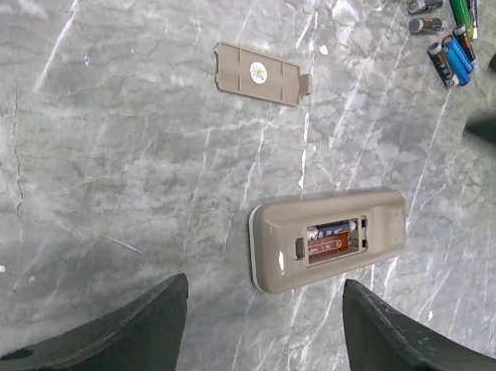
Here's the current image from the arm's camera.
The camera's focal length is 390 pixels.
**Question:** To back off from the dark grey battery at 428,24, should the gripper head left or right in the camera's view?
**Answer:** left

**Question:** Someone who gets it wrong says the dark grey battery at 428,24 is on which side of the gripper in the camera view, right or left?
**Answer:** left

